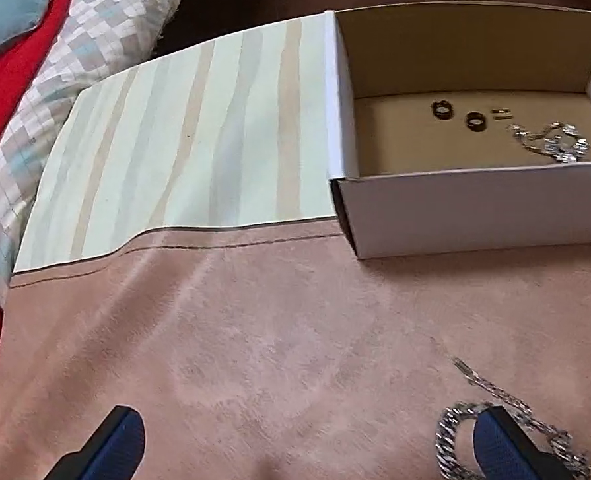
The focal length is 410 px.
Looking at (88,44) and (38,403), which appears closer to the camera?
(38,403)

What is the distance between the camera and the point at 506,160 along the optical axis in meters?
0.21

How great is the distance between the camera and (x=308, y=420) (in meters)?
0.17

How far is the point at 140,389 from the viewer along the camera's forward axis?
20.1 centimetres

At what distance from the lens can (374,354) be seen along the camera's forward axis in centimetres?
18.2

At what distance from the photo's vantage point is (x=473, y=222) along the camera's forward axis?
0.17 metres

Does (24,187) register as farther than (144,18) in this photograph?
No

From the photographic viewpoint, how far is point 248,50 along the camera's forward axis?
0.32 metres

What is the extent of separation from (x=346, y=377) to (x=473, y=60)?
20.0 centimetres

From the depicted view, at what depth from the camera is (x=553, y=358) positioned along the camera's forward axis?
0.516ft

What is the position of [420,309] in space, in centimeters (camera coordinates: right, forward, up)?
(6.0, 18.6, -3.2)

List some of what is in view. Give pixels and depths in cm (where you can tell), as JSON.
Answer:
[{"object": "striped cloth", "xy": [184, 147], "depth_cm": 27.8}, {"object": "silver chain bracelet", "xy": [459, 454]}, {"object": "open white cardboard box", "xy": [516, 213], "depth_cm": 15.7}]

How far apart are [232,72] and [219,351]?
0.22 metres

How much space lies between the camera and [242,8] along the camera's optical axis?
122.7 cm

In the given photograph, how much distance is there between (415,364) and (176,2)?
61.0 centimetres

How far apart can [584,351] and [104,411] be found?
26.0 cm

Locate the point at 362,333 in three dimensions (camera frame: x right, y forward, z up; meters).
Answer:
(0.032, 0.187, -0.044)

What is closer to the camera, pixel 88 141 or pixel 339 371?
pixel 339 371
